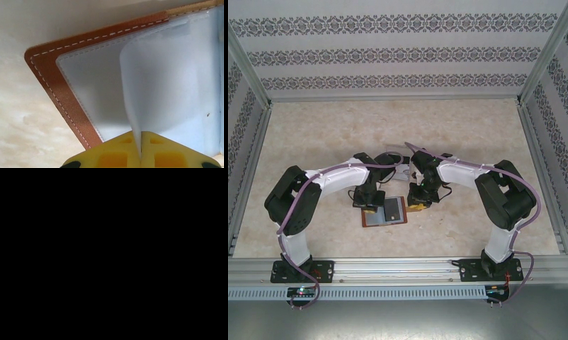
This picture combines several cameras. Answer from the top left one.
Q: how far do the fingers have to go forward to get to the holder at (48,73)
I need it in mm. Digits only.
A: 9
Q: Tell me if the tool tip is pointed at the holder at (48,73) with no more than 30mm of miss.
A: no
